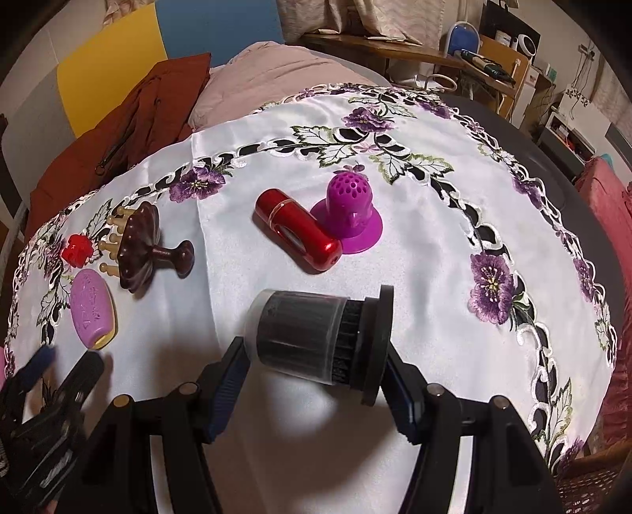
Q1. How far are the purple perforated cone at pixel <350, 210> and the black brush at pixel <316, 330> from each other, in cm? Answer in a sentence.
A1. Measured in 3D, the distance from the purple perforated cone at pixel <350, 210> to the black brush at pixel <316, 330> is 8.5 centimetres.

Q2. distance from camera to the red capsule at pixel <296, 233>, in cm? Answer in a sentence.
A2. The camera is separated from the red capsule at pixel <296, 233> by 15.5 centimetres.

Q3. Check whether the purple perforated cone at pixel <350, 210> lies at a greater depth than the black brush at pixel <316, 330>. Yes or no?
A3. yes

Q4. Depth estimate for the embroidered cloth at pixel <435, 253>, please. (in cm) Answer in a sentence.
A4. From where the picture was taken, the embroidered cloth at pixel <435, 253> is about 16.2 centimetres away.

